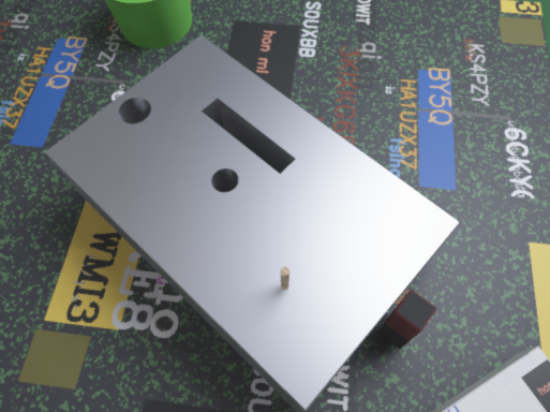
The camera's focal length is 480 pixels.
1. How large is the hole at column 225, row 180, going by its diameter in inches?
0.6
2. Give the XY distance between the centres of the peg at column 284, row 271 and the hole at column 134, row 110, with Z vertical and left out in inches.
5.7
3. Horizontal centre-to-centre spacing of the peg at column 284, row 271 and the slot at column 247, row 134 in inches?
3.8
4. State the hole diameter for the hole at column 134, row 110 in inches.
0.8
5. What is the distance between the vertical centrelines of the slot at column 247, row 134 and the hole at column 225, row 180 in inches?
1.3
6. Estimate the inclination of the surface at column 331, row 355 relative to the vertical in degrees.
90
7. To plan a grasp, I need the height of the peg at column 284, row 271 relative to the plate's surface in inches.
1.0
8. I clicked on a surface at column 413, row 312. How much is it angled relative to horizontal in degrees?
0
